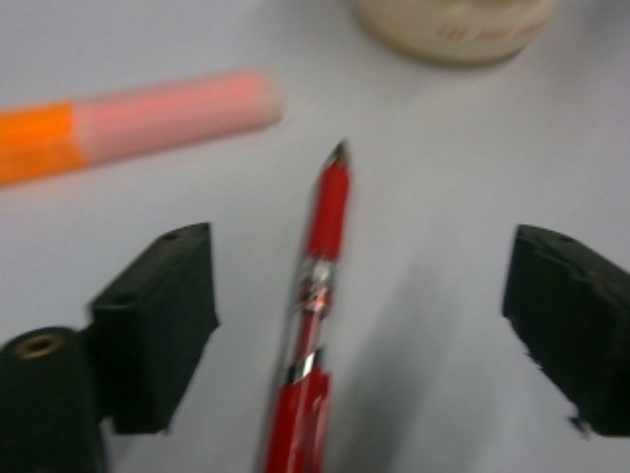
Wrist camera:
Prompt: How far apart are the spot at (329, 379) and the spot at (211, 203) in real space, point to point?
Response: Approx. 78 mm

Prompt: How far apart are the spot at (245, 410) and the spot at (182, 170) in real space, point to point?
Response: Approx. 94 mm

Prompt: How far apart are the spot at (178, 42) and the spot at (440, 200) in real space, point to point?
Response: Approx. 148 mm

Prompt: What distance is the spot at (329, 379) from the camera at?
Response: Approx. 126 mm

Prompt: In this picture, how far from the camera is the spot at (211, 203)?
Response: Approx. 162 mm

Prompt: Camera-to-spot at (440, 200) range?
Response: Approx. 167 mm

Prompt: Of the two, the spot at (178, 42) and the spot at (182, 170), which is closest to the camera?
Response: The spot at (182, 170)

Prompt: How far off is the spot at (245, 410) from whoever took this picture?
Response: Approx. 124 mm

